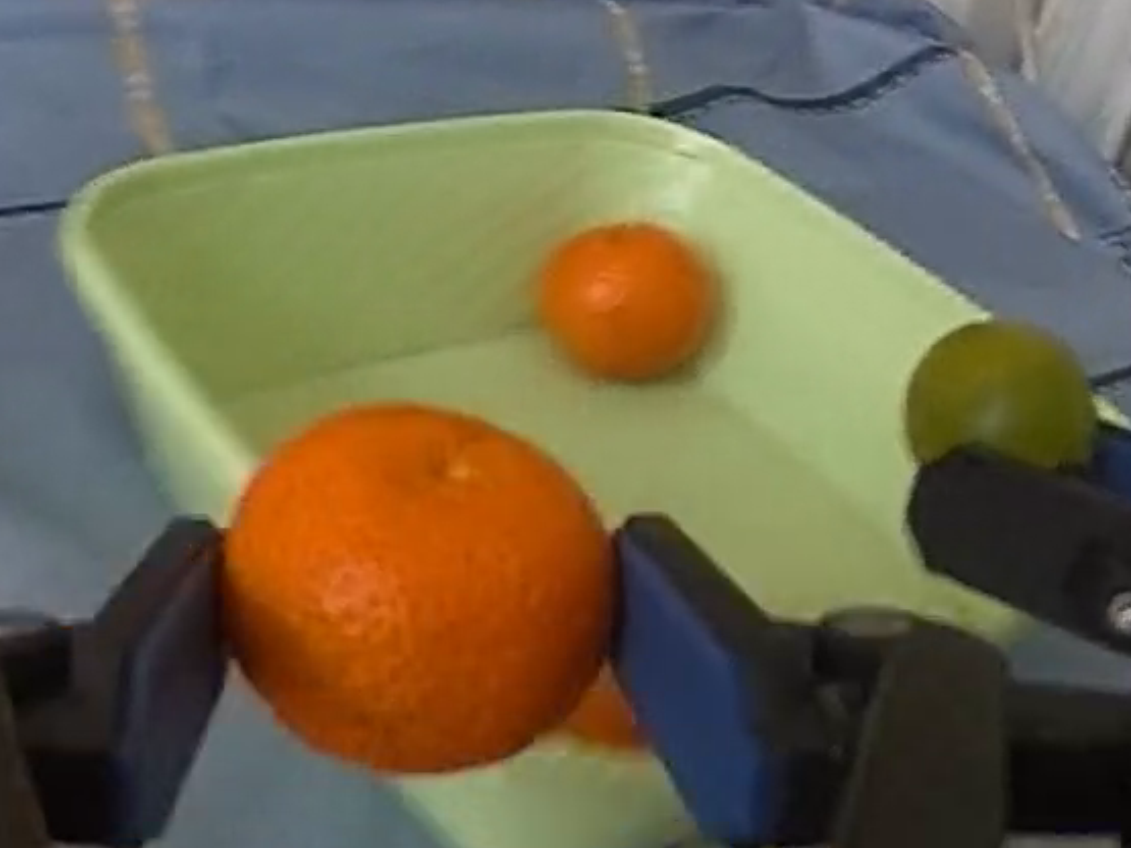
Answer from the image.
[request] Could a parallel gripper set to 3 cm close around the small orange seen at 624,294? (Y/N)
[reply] N
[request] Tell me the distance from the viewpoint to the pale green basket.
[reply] Around 32.6 cm.
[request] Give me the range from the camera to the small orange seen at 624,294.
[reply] It's roughly 34.5 cm from the lens.
